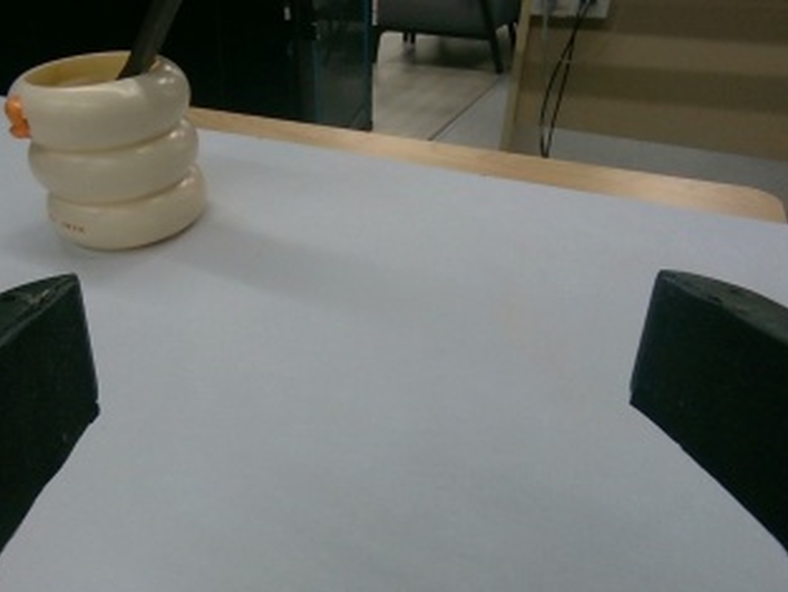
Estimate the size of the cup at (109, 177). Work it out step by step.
Actual size ≈ 12.8 cm
Edges: (90, 56), (121, 248)
Size in pixels = √((121 − 90)² + (248 − 56)²) = 194 px
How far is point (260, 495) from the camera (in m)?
0.202
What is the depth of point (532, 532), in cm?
18.4
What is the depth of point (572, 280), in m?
0.297
